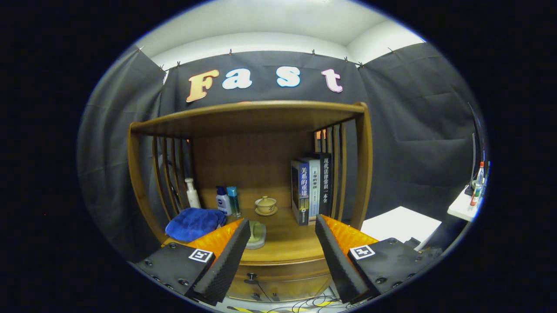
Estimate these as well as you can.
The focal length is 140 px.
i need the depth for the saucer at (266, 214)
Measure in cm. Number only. 51.9
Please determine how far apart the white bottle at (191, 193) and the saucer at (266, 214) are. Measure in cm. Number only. 31.4
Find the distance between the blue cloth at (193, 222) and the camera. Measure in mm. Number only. 346
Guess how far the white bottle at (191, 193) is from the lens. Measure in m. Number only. 0.469
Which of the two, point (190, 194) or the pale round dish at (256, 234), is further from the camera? point (190, 194)
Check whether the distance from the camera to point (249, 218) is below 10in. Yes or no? no
